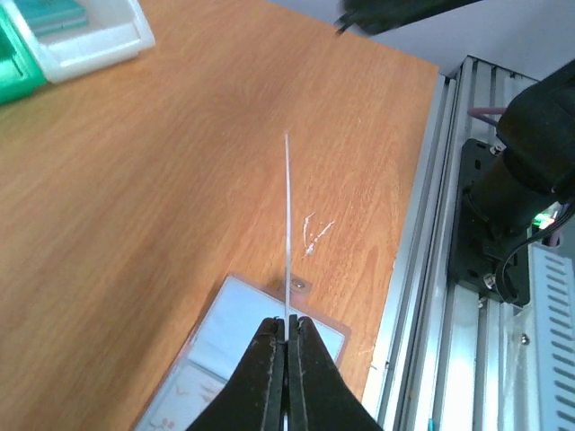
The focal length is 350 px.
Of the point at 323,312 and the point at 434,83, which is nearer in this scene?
the point at 323,312

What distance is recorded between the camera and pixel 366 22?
0.105m

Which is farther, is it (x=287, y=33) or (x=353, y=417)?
(x=287, y=33)

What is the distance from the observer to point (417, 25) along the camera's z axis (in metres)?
0.538

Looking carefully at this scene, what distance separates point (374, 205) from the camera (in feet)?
1.130

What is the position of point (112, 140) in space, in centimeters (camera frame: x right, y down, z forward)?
(-16.5, -6.9, 33.5)

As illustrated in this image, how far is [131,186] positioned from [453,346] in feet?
0.982

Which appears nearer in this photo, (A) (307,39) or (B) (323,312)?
(B) (323,312)

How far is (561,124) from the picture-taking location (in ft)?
0.798

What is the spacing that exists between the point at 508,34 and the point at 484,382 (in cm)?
49.5

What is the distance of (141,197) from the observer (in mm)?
305

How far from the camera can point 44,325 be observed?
23.6cm

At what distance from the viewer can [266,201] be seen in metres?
0.325

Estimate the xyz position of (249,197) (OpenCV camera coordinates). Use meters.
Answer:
(-0.033, -0.014, 0.324)

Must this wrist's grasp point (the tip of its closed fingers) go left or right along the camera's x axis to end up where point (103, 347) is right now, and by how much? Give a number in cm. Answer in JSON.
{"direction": "left", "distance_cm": 12.2}

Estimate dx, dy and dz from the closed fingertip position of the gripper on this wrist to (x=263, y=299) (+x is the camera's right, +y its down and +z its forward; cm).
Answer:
(-1.6, 2.8, 15.5)

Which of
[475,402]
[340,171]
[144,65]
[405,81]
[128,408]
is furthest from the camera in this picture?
[405,81]

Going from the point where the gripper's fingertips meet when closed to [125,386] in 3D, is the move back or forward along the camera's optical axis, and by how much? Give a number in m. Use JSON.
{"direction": "forward", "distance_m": 0.128}

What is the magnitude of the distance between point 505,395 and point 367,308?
0.116 m

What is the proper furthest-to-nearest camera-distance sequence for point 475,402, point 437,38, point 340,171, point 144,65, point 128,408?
point 437,38 > point 144,65 > point 340,171 > point 475,402 > point 128,408

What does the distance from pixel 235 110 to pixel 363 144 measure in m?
0.146

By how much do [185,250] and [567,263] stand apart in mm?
359

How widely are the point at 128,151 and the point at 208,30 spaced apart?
0.238 metres

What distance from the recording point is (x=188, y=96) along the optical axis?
0.388 metres

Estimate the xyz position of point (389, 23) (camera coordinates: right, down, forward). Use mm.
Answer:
(32, -58, 107)

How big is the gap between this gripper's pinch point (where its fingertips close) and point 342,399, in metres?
0.042

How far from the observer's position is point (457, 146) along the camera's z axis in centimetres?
41.0
